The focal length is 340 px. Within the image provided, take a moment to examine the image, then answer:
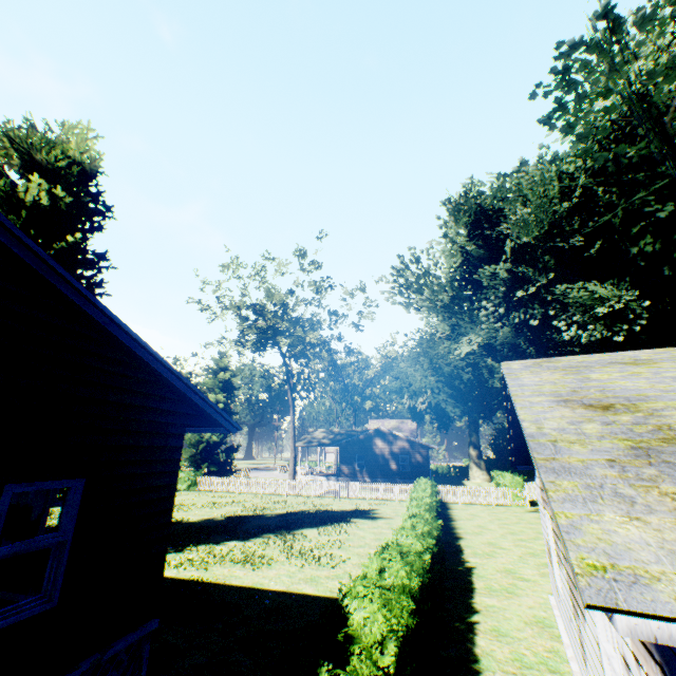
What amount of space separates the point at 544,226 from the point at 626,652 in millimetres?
12906

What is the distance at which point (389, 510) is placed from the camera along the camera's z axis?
23984 mm

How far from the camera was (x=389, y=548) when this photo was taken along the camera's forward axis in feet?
28.9

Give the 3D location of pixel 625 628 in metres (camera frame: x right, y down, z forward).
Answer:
(0.93, 0.94, 1.09)

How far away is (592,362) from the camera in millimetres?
5789

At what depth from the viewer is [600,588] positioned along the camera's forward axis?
1.11 metres

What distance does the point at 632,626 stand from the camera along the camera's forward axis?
1.09 m

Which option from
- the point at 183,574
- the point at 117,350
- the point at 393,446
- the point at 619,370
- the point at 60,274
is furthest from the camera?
the point at 393,446

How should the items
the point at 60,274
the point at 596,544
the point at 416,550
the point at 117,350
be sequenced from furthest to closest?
the point at 416,550, the point at 117,350, the point at 60,274, the point at 596,544

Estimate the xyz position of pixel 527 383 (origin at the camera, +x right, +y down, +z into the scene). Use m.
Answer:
(2.63, 0.64, 4.68)

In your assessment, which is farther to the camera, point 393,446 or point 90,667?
point 393,446

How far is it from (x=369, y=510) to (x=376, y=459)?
15.1 m

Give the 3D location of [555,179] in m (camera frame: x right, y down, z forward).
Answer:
(8.55, -6.26, 13.32)

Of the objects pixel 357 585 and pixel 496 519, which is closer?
pixel 357 585

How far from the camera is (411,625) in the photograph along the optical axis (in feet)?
18.9

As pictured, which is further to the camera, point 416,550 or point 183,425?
point 416,550

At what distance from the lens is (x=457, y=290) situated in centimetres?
1739

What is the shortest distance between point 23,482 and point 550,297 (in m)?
16.6

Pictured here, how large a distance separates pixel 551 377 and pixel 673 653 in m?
3.34

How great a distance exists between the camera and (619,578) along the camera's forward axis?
45.1 inches

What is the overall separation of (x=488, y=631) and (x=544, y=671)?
5.21 ft

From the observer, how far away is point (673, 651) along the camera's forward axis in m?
2.05

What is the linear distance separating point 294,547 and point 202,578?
15.4 ft
